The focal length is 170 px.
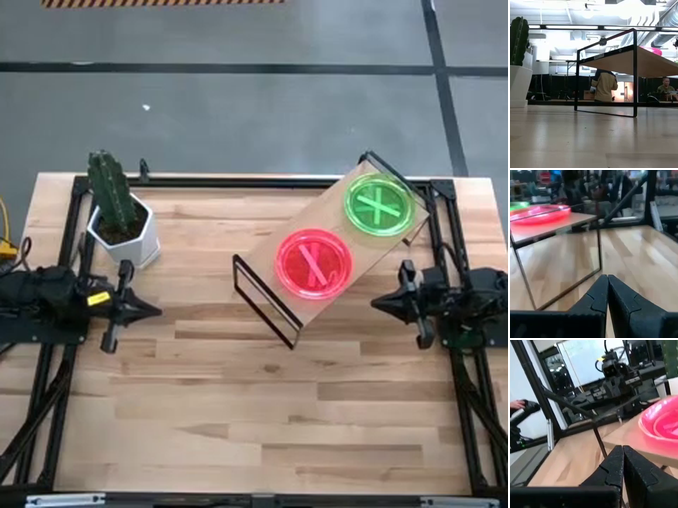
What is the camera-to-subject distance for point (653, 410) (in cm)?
24.4

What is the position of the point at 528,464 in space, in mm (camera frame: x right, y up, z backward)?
(-256, -158, -676)

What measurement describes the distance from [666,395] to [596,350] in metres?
3.00

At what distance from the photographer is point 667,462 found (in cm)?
16.1

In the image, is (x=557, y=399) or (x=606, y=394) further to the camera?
(x=557, y=399)

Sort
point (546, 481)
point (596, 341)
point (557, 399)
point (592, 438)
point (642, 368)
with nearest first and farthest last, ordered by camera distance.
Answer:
point (546, 481) → point (592, 438) → point (557, 399) → point (642, 368) → point (596, 341)

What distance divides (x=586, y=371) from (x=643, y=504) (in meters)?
3.57

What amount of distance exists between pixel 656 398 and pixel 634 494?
0.84m

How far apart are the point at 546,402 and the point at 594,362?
2799mm

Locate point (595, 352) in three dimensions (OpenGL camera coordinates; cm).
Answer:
(2.7, 141.7, -326.4)

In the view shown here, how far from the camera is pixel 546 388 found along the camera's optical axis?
791 millimetres

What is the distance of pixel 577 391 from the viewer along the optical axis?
3.72m

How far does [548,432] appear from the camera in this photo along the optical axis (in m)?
0.78

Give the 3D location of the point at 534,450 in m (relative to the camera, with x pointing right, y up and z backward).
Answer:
(-0.270, -0.124, -0.790)

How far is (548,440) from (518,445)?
23.0 cm

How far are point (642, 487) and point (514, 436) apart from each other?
93.5 cm

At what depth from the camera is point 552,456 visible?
65.7 cm

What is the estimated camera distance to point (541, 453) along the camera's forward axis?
2.411ft

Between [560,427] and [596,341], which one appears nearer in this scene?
[560,427]

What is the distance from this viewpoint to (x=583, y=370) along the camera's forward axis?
3464 mm

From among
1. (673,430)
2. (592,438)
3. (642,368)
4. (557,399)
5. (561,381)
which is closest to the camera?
(673,430)

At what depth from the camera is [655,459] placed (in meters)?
0.17
